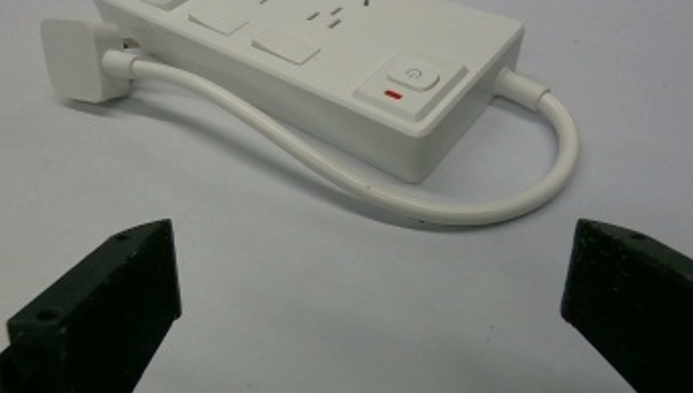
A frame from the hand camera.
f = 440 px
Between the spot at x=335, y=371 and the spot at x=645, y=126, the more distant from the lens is the spot at x=645, y=126.
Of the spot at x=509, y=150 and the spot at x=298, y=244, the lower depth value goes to the spot at x=298, y=244.
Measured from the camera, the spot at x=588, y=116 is 189 mm away.
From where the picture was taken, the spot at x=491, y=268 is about 145 mm away.
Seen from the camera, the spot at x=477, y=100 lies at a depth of 180 mm.
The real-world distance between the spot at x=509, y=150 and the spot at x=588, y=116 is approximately 41 mm.
